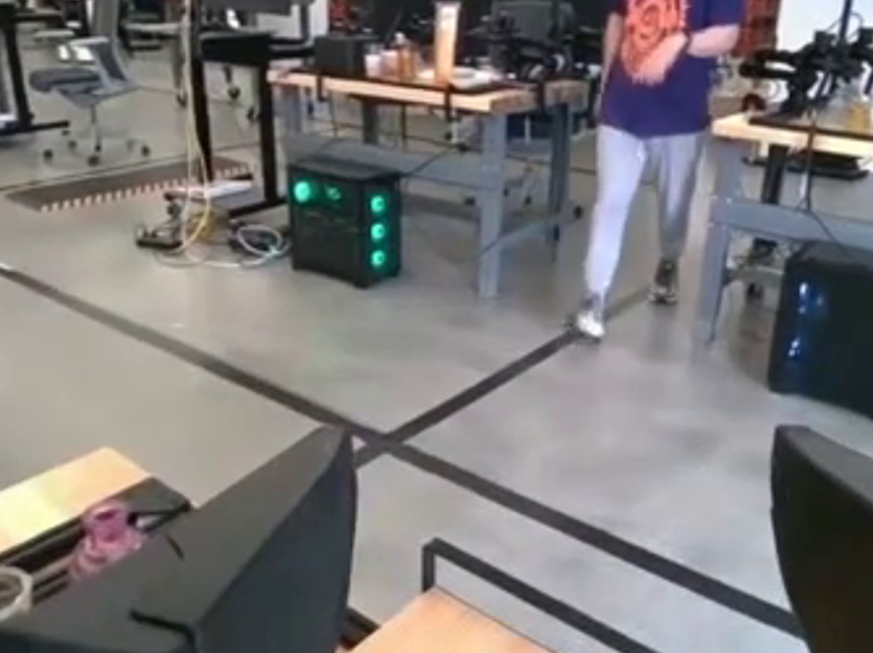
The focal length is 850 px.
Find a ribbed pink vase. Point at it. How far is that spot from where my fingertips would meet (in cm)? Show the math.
Where the fingertips would meet: at (553, 471), depth ≈ 10.9 cm
Ribbed pink vase: at (100, 526), depth ≈ 57.5 cm
Forward = object depth - fingertip depth = 57.5 - 10.9 = 46.6 cm
Right of the fingertips ≈ -26.4 cm
Down from the fingertips ≈ 11.8 cm
Straight-line distance = sqrt(forward^2 + right^2 + down^2) = sqrt(46.6^2 + (-26.4)^2 + 11.8^2) = 54.8 cm
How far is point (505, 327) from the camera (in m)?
3.38
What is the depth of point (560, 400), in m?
2.83
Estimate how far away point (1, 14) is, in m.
4.87
